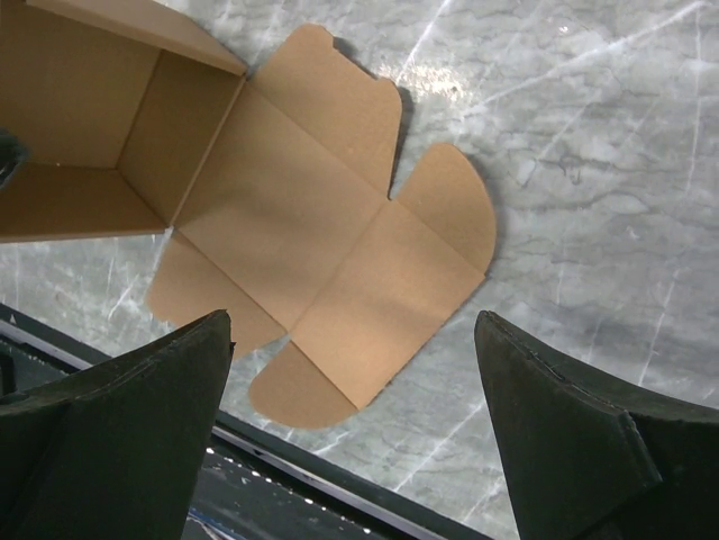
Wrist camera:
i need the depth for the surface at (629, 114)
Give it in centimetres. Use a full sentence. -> The camera is separated from the surface at (629, 114) by 17.6 cm.
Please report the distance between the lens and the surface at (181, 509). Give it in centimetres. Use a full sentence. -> The picture puts the surface at (181, 509) at a depth of 10.9 cm.
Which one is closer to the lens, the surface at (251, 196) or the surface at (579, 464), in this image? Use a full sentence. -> Of the surface at (251, 196) and the surface at (579, 464), the camera is closer to the surface at (579, 464).
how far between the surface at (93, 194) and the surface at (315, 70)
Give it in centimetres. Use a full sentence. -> The surface at (315, 70) lies at a distance from the surface at (93, 194) of about 14.7 cm.
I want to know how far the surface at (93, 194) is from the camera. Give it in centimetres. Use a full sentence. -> From the lens, the surface at (93, 194) is about 25.3 cm away.
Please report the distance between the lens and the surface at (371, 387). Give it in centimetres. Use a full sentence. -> From the viewpoint of this photo, the surface at (371, 387) is 24.8 cm away.
